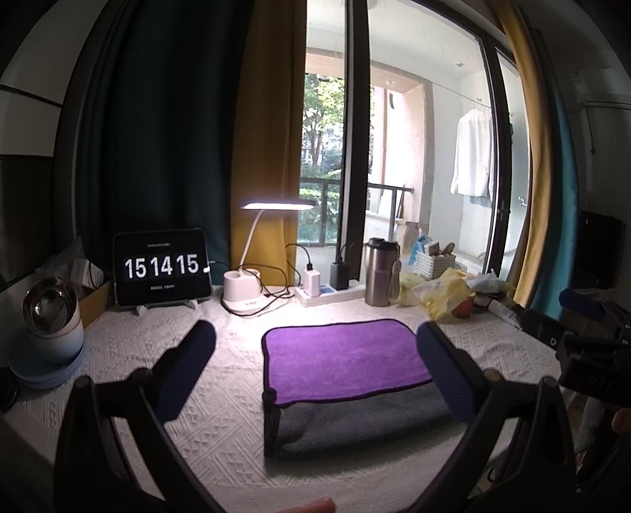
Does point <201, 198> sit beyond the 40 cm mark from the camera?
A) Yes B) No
A)
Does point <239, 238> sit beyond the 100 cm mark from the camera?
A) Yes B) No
B)
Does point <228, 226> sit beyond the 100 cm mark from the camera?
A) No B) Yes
A)
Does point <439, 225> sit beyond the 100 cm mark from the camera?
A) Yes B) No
A)
